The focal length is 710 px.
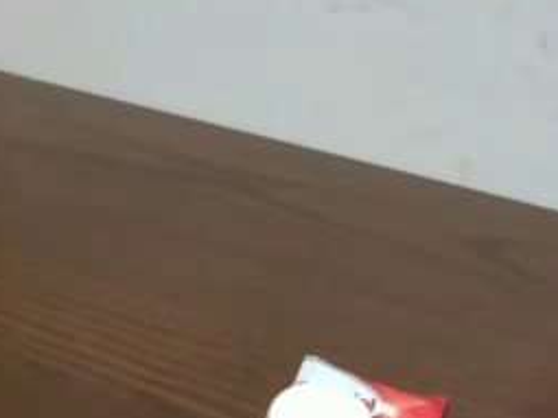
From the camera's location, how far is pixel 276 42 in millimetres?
634

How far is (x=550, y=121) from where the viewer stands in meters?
0.57

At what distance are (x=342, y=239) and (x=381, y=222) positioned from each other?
4.6 centimetres

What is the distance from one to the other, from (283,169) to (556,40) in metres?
0.24

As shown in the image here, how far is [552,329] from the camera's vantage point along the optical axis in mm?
436

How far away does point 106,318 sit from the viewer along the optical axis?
405 millimetres

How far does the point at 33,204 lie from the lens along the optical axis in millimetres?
515

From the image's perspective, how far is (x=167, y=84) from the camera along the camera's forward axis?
0.69 metres

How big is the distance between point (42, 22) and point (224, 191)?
289 millimetres

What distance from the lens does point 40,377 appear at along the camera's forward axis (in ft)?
1.18

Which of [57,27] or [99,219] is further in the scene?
[57,27]

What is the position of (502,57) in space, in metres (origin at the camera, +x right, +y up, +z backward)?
(0.180, 0.120, -0.566)

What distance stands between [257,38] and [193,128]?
10.0 cm

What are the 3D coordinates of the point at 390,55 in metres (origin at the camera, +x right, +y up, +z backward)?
(0.095, 0.127, -0.600)

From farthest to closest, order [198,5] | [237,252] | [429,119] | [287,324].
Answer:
[198,5] → [429,119] → [237,252] → [287,324]

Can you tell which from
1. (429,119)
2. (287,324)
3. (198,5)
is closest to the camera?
(287,324)

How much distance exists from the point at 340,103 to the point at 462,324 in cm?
26.6

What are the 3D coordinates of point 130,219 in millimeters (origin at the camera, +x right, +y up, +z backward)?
(-102, -9, -509)

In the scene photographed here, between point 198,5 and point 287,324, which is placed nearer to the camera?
point 287,324

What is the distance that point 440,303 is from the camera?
0.45m

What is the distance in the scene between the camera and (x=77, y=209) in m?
0.51

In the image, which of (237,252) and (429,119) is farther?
(429,119)

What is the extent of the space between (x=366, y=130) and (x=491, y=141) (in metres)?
0.11
